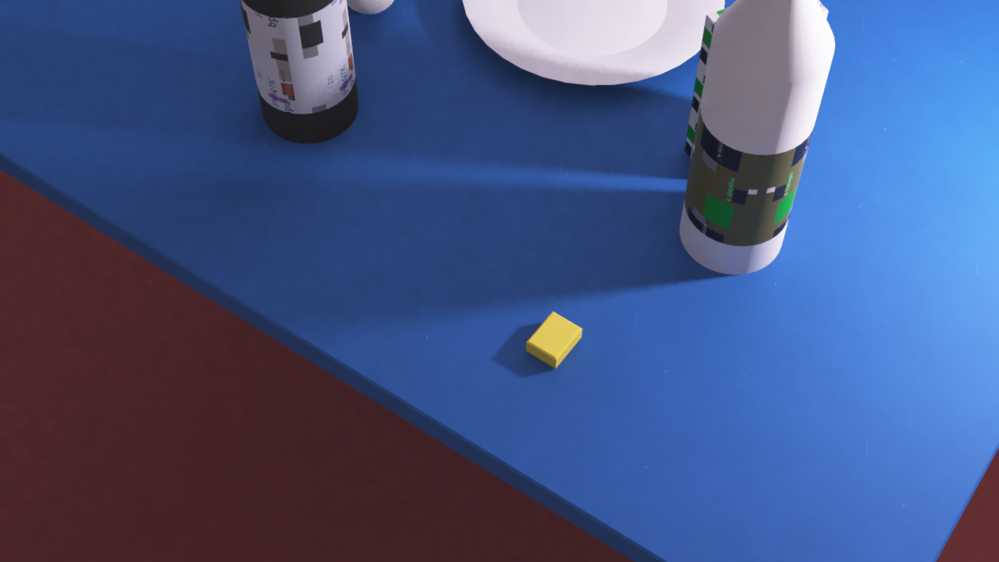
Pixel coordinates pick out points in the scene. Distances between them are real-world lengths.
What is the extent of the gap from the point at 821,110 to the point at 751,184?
241mm

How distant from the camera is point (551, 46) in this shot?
52.80 inches

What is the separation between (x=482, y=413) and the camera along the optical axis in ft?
3.661

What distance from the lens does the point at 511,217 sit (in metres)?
1.228

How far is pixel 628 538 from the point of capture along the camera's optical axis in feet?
3.460

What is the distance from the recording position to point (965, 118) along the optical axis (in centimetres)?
129.4

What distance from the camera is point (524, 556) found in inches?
78.88

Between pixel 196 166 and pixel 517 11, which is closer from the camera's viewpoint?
pixel 196 166

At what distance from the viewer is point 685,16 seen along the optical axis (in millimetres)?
1355

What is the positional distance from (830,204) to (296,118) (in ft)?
1.553

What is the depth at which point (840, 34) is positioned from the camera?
4.447ft

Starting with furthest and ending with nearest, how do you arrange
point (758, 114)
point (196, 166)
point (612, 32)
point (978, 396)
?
point (612, 32)
point (196, 166)
point (978, 396)
point (758, 114)

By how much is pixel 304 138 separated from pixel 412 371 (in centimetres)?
26.2

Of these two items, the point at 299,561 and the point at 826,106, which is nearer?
the point at 826,106

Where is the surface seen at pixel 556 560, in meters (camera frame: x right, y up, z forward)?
(0.081, -0.395, 2.000)

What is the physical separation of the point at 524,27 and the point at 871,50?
0.330 meters

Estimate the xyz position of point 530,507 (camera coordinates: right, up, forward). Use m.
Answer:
(0.045, -0.327, 2.048)
